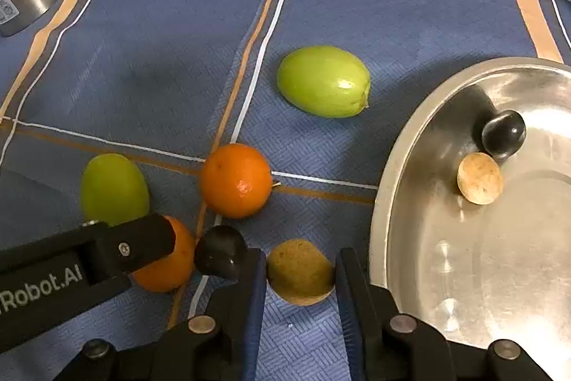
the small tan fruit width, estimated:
0.027 m
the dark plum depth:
0.163 m
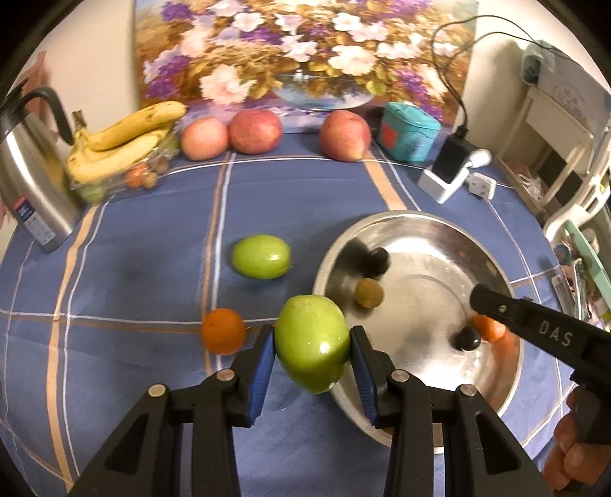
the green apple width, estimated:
0.035 m
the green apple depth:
0.097 m
